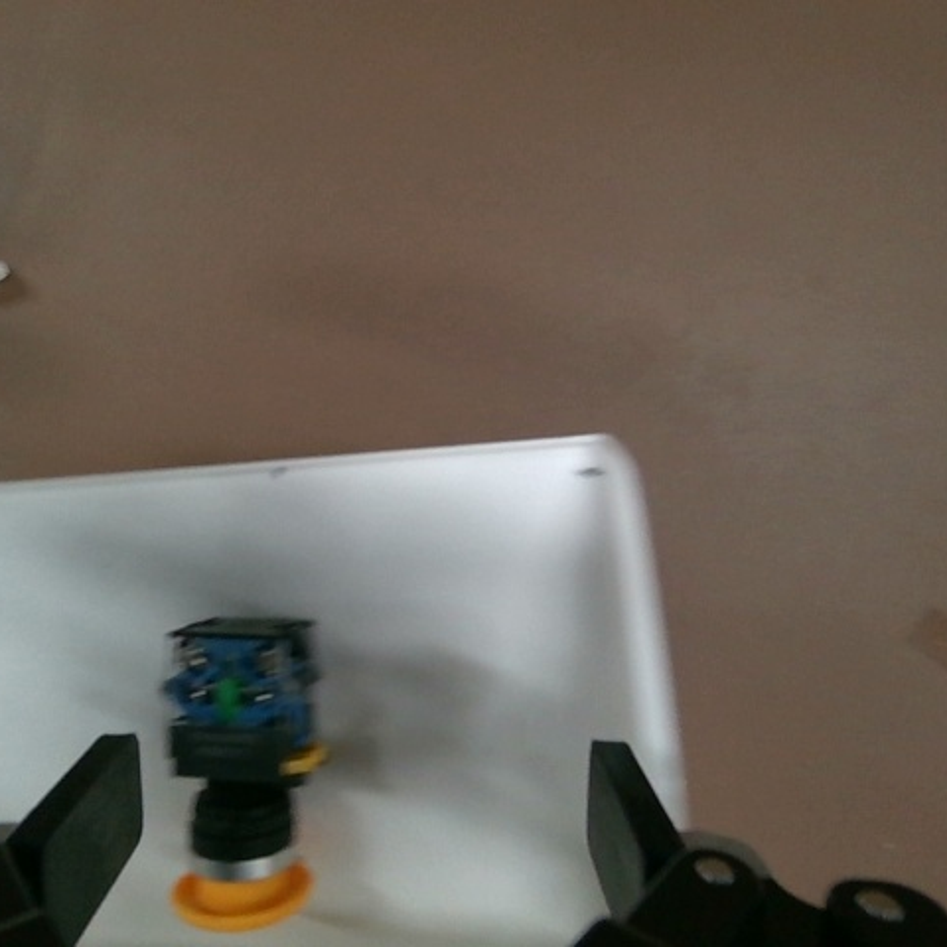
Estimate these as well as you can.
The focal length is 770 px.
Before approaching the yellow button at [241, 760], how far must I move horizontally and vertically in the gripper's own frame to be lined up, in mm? left by 37 mm, down by 20 mm
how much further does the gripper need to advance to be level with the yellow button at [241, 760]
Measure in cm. around 3.7 cm
